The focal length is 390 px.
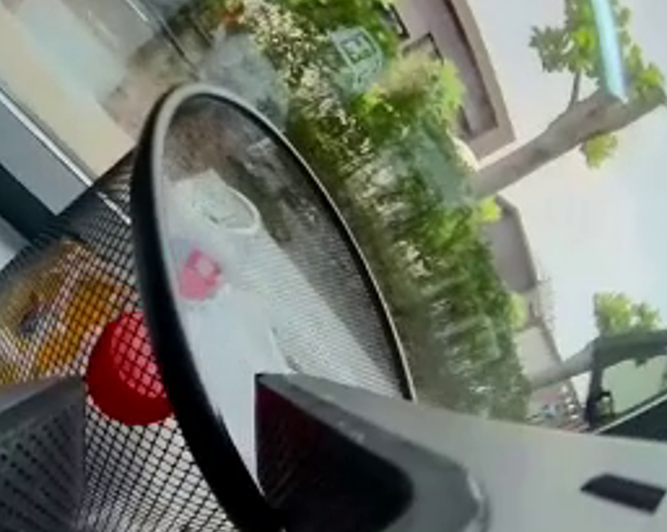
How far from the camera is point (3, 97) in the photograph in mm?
224

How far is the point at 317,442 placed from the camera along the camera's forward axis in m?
0.097

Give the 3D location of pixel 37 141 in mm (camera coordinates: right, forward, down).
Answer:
(-242, 251, -101)

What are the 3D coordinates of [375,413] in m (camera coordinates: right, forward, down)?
(0.011, 0.097, 0.035)

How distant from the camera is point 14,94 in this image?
23.9 cm

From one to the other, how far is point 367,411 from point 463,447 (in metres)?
0.025

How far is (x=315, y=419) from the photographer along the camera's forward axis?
9.8cm

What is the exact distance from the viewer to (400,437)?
0.282 feet

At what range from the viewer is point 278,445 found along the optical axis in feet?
0.368

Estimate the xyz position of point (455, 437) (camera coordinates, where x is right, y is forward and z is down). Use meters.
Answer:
(0.026, 0.086, 0.035)

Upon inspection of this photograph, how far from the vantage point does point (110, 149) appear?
0.327m

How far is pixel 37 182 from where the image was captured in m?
0.241

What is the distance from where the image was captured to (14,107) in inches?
9.14
